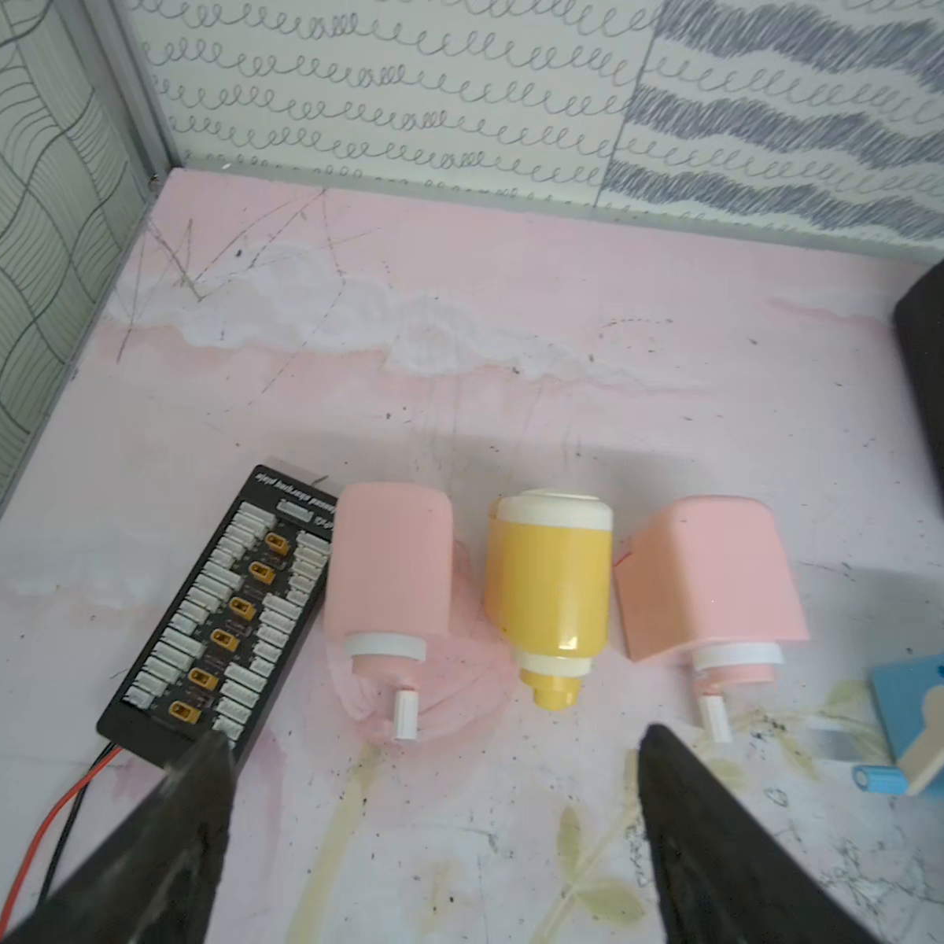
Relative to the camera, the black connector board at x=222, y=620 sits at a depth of two hundred seventy millimetres.
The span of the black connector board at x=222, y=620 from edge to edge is seventy millimetres.
